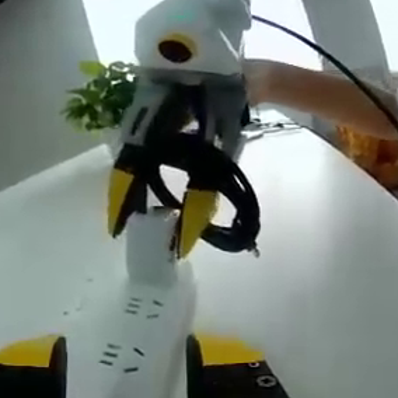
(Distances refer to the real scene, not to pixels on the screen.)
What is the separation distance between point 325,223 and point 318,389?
0.675 ft

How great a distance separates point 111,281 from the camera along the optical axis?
27.6 cm

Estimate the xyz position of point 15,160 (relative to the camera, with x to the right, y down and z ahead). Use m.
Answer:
(-1.693, -0.372, 2.364)

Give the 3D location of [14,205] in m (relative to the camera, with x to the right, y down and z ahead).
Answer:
(-0.480, 0.018, 0.667)

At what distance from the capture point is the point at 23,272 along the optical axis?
12.25 inches

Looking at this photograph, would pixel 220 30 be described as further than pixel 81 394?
Yes

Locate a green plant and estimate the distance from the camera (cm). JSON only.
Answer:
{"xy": [98, 100], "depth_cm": 85.7}

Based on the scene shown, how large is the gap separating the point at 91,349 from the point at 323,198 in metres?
0.324

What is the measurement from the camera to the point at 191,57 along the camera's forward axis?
19.7 cm

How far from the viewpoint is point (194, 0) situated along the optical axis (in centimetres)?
17.9

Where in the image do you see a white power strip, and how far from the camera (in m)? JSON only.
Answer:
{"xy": [133, 338], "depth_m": 0.196}

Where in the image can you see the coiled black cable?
[228, 194]

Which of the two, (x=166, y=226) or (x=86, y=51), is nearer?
(x=166, y=226)

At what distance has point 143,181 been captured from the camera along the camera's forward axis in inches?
9.17

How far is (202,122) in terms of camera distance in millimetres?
229

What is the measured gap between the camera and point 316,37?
74.70 inches

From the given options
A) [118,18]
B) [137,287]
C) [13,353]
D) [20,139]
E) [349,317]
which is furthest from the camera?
[20,139]

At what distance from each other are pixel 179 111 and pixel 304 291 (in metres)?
0.180

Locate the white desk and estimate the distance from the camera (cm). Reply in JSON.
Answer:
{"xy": [357, 310], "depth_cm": 18.2}

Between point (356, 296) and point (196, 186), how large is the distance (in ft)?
0.498

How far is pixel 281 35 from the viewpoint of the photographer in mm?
1924
